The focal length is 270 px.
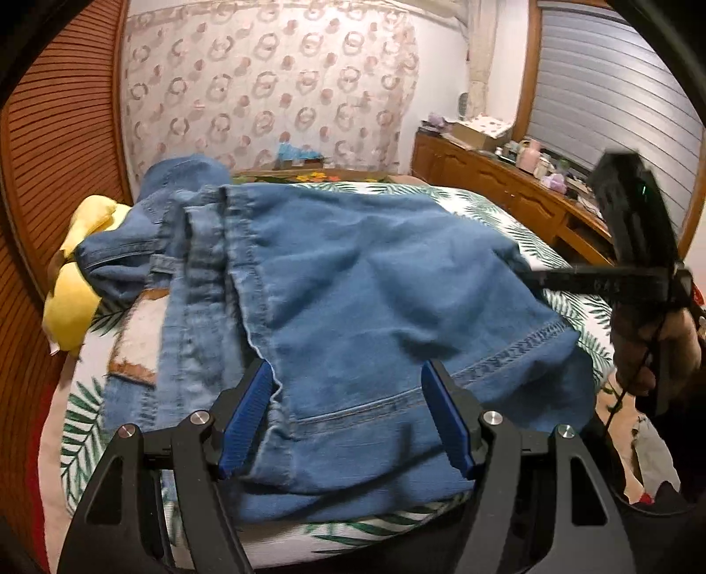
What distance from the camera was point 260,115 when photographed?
1.488m

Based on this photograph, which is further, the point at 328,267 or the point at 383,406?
the point at 328,267

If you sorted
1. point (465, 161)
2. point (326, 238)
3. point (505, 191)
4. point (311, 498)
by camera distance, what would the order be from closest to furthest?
point (311, 498)
point (326, 238)
point (505, 191)
point (465, 161)

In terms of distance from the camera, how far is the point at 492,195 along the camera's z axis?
1370 millimetres

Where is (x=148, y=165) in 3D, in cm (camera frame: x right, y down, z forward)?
(-139.6, -93.4, 139.8)

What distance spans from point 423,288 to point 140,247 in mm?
212

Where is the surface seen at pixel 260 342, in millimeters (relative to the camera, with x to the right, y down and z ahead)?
(-41, 22, 126)

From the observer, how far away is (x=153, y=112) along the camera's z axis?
1.171 metres

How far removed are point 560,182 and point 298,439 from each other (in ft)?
5.302

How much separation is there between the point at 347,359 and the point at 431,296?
0.057m

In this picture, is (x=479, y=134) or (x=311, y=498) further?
(x=479, y=134)

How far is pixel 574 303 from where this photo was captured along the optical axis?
0.776 feet

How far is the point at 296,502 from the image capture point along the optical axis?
93 millimetres

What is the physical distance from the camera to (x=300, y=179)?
3.789 feet

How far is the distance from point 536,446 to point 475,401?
28 millimetres

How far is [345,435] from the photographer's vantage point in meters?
0.112

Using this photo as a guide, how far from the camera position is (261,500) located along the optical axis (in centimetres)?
9.0

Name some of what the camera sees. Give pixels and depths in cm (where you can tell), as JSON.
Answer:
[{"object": "palm-leaf bedsheet", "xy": [532, 246], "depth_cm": 34.8}, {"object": "yellow plush toy", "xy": [74, 287]}, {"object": "wooden dresser", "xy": [507, 189], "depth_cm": 125.5}]
